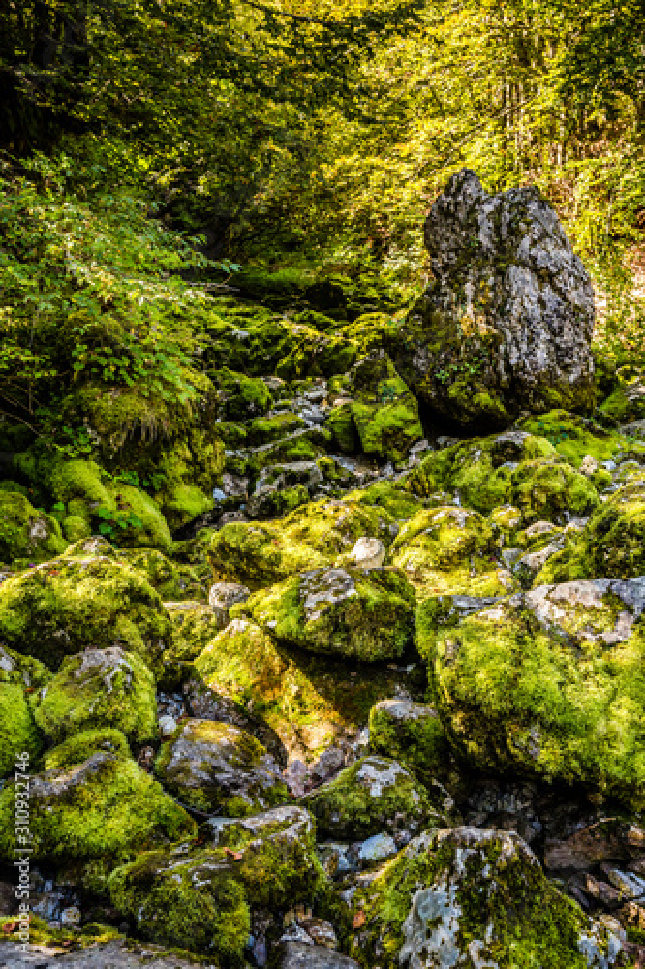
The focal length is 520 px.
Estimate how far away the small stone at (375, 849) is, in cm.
241.3
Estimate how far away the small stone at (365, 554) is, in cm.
532.4
